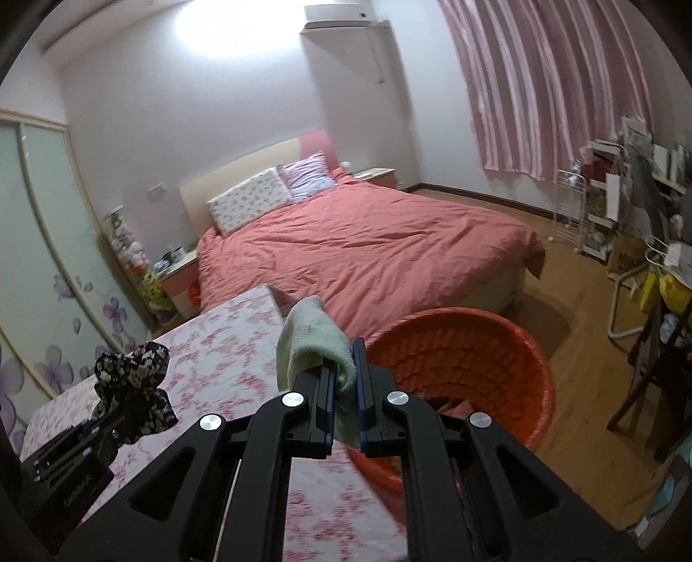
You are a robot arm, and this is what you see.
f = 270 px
Point (x=396, y=87) lies at roughly 2.4 m from the camera.
The scene depth at point (x=403, y=139) is 2.8 m.
Ranking point (x=398, y=94) and point (x=160, y=274) by depth, the farther comes out as point (x=398, y=94).
Straight-line distance, point (x=396, y=87) to point (x=322, y=197): 1.8 m.
Point (x=222, y=288) lies at roughly 1.2 m from the camera.
Straight-line distance, point (x=160, y=274) to point (x=419, y=64): 3.2 m.
